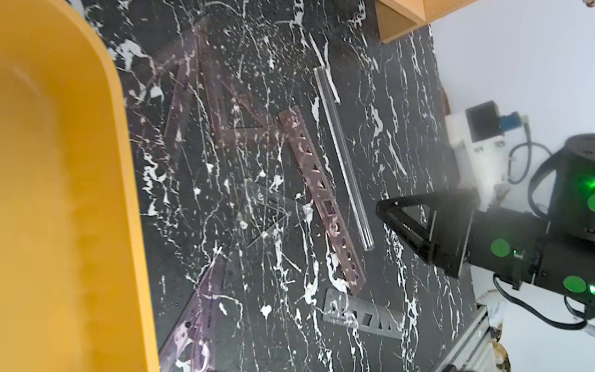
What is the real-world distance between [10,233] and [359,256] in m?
0.31

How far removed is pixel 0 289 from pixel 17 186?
0.166ft

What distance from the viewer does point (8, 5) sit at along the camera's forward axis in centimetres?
18.5

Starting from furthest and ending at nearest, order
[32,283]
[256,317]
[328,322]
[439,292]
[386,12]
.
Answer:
1. [439,292]
2. [386,12]
3. [328,322]
4. [256,317]
5. [32,283]

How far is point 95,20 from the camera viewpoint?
25.9 centimetres

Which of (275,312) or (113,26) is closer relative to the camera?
(113,26)

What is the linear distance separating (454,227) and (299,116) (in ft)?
0.62

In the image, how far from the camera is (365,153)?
45.9 centimetres

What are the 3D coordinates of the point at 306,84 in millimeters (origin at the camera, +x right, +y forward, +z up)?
(13, 396, 105)

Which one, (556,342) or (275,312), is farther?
(556,342)

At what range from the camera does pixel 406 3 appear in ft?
1.42

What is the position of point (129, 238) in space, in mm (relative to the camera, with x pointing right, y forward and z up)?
(-82, 191, -25)

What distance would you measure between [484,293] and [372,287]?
388 millimetres

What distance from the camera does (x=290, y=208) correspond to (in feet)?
1.17

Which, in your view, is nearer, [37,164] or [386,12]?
[37,164]

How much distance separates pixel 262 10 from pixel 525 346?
0.72 meters

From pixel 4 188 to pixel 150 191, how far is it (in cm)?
7.6

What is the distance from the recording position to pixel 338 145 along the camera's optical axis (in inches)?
16.56

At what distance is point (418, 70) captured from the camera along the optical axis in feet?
1.99

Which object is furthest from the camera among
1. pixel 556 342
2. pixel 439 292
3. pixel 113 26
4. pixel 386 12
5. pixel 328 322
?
pixel 556 342

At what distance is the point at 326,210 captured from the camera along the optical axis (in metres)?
0.39

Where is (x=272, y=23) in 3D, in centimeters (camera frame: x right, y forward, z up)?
(-2.2, 37.2, 15.5)

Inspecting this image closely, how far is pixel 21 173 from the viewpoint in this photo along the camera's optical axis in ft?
0.72
